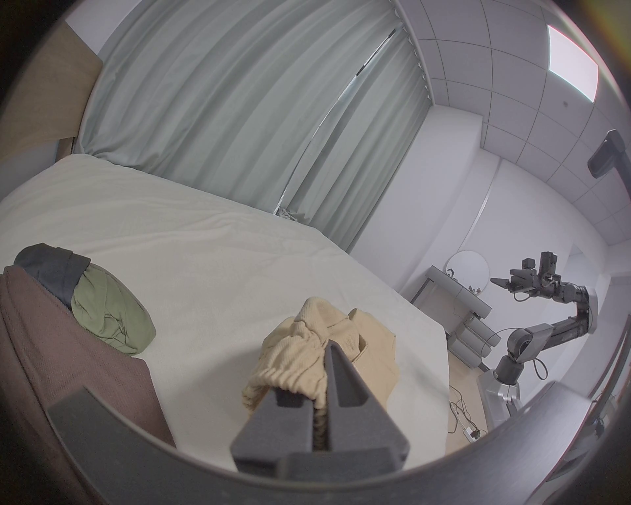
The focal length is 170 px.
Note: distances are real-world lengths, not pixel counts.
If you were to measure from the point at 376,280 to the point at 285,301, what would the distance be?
2.829ft

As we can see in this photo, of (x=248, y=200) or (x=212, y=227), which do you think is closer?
(x=212, y=227)

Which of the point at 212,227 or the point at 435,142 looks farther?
the point at 435,142

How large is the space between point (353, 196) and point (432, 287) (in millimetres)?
1744

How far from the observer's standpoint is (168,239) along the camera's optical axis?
350 millimetres

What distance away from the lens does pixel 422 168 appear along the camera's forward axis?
6.187 ft

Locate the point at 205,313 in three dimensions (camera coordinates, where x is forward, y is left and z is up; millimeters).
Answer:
(257, 191, -106)

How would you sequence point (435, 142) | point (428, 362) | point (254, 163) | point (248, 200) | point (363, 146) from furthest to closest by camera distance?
point (435, 142), point (363, 146), point (248, 200), point (254, 163), point (428, 362)

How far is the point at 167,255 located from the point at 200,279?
0.103 meters

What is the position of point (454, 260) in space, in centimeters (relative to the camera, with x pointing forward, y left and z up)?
(207.0, -204.0, -11.2)

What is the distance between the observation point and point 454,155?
65.00 inches

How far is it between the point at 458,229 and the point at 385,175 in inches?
54.07

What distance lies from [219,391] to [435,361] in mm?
709

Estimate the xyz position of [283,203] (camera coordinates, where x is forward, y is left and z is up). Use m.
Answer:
(1.382, 0.265, 0.411)

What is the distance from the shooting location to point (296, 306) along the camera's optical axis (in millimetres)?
423

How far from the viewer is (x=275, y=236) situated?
2.777 feet

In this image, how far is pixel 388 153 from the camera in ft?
5.664

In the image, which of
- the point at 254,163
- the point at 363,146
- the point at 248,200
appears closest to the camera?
the point at 254,163

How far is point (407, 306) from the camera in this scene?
946mm

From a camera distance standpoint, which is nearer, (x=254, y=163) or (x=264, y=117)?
(x=264, y=117)

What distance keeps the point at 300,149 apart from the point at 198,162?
72.9cm

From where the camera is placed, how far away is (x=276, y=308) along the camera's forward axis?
0.376 metres

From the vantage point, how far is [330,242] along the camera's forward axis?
1487 millimetres
